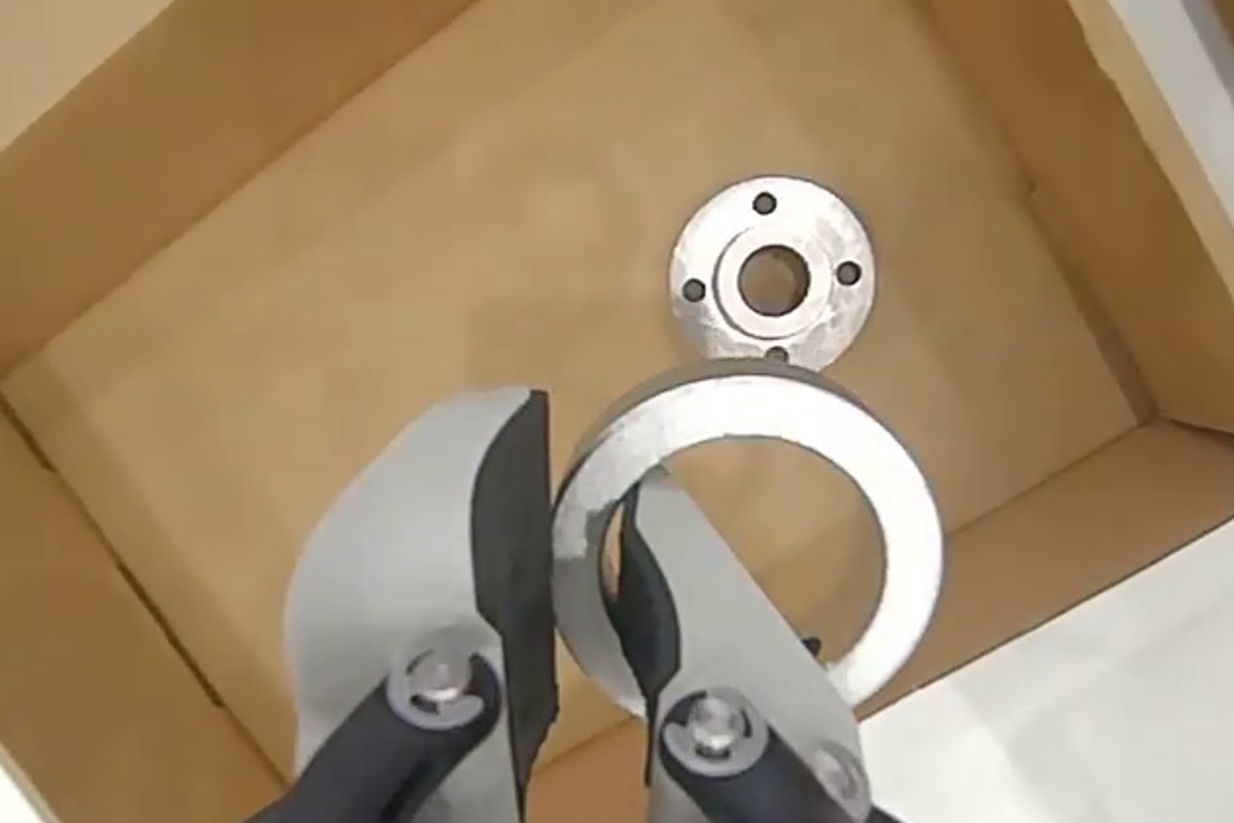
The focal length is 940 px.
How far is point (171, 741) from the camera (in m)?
0.286
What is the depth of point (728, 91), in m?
0.254
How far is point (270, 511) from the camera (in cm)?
29.5
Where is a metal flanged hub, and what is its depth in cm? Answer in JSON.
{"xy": [771, 270], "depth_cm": 25.6}
